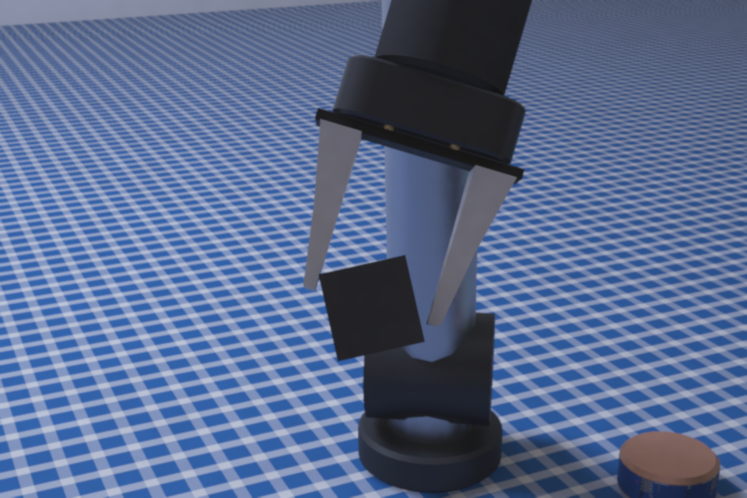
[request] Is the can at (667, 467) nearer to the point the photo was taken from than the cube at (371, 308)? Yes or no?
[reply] no
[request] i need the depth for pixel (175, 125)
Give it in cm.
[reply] approximately 217.7cm
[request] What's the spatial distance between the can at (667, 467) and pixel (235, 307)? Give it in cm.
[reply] approximately 59.1cm
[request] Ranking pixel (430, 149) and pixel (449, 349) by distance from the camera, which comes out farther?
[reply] pixel (449, 349)
